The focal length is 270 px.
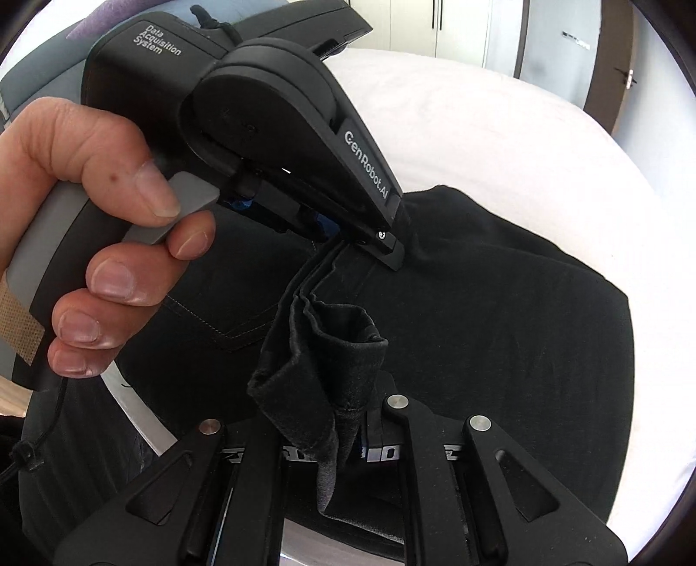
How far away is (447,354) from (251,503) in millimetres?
116

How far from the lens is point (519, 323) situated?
0.130 meters

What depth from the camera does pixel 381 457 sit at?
65mm

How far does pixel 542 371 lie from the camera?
0.368 ft

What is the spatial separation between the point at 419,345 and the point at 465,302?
3.9 centimetres

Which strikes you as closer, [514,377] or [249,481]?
[249,481]

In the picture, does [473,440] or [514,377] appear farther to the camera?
[514,377]

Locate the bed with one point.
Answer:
[500,144]

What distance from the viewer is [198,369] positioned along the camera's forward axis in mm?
141

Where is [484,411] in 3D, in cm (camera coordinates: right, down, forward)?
(7.1, 6.3, 10.8)

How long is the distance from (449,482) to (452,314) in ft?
0.353

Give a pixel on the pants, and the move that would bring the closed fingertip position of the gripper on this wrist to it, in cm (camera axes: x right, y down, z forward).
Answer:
[500,327], offset (9.0, -1.3, 0.2)

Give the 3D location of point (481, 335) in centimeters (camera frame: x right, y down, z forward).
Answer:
(7.7, 2.7, 13.1)

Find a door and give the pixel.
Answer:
(618, 74)

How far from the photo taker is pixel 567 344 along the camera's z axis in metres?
0.119

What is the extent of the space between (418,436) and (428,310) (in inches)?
3.67

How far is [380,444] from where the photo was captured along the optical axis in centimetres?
6.6

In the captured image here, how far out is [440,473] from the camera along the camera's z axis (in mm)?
47

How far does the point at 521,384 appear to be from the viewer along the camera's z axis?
111 mm
